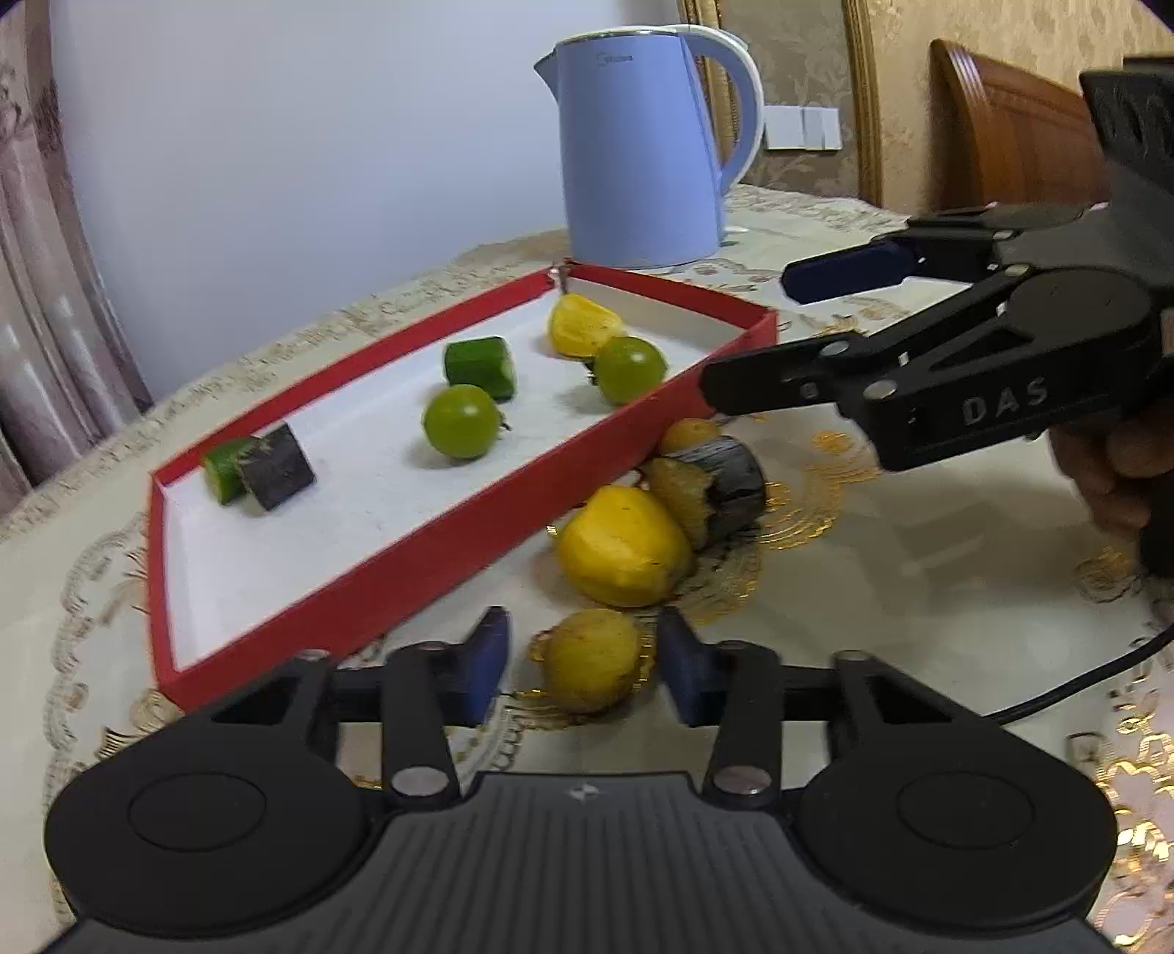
From the image, the width of the round yellowish fruit at (593, 650) is estimated at 2.6cm.
Seen from the camera, the round yellowish fruit at (593, 650) lies at a depth of 14.2cm.
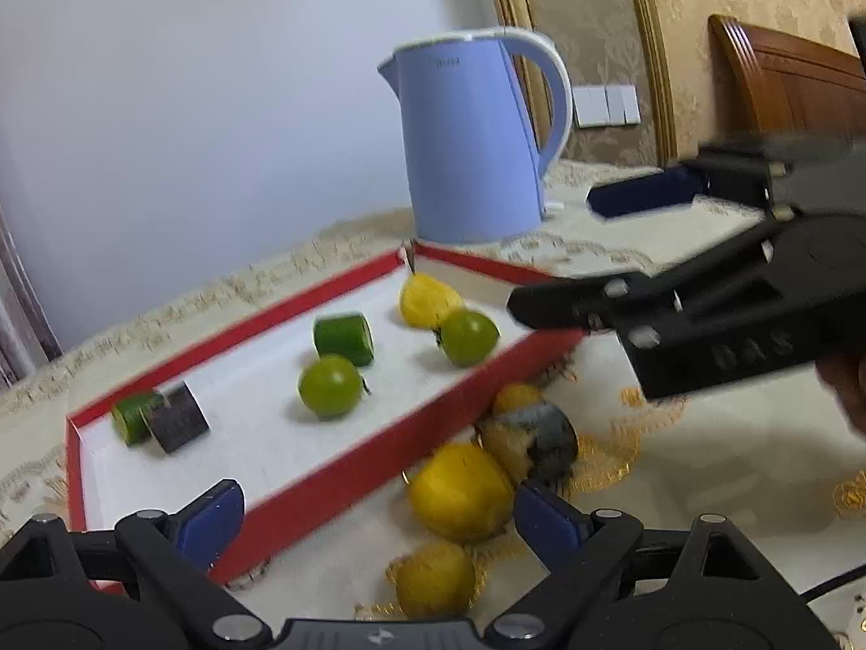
Seen from the camera, the round yellowish fruit at (463, 493) lies at a depth of 18.4cm.
